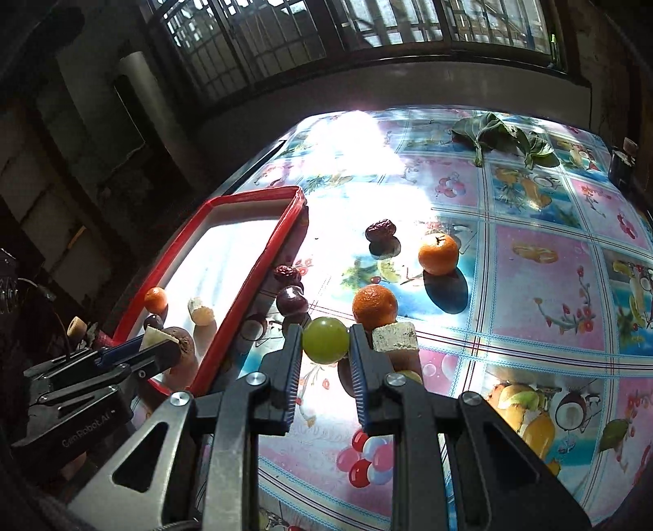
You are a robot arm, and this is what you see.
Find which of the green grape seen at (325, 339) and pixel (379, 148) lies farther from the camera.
pixel (379, 148)
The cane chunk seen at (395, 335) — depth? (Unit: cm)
15.5 cm
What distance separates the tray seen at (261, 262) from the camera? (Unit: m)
0.251 m
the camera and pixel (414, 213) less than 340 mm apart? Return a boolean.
true
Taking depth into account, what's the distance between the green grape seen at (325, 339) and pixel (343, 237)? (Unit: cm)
17.6 cm
